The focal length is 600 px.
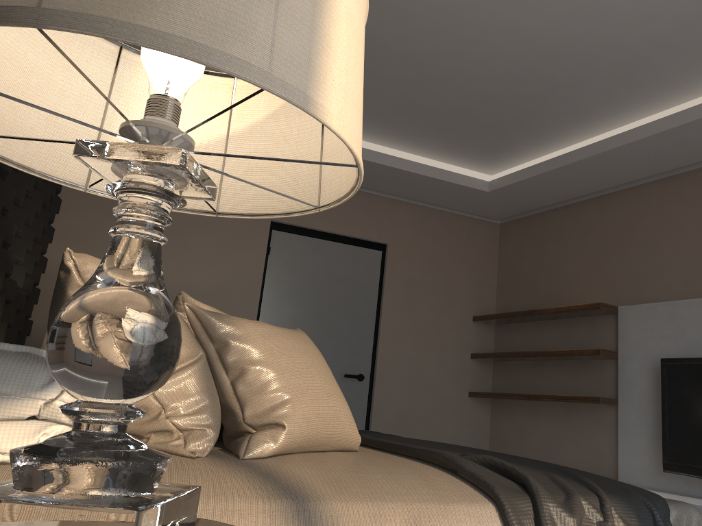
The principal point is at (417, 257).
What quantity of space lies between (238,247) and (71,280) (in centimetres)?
326

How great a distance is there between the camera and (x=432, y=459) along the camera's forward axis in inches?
65.9

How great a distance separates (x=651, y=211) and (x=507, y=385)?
1.87m

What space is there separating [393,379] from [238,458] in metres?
3.53

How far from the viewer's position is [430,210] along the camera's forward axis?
211 inches

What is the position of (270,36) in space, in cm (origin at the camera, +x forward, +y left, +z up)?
(53, 13, 19)

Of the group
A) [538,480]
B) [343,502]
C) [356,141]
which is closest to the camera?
[356,141]

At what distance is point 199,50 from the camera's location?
48 cm

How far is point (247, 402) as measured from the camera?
4.96 ft

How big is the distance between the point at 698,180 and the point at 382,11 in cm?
244

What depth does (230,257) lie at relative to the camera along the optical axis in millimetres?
4507

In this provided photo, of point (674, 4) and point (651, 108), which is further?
point (651, 108)

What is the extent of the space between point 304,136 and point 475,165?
4038 millimetres

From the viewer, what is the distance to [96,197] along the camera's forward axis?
4.18m

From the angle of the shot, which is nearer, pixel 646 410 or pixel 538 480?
pixel 538 480

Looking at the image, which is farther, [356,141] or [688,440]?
[688,440]

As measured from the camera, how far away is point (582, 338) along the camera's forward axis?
181 inches

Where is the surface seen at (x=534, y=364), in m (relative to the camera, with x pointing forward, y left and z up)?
(4.94, -0.96, -0.88)

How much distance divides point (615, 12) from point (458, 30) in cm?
78

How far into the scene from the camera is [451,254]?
5358 mm

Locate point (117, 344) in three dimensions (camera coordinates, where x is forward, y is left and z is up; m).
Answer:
(0.57, 0.28, -0.08)

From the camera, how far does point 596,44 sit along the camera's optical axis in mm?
3156

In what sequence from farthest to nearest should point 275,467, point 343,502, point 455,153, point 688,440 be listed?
1. point 455,153
2. point 688,440
3. point 275,467
4. point 343,502
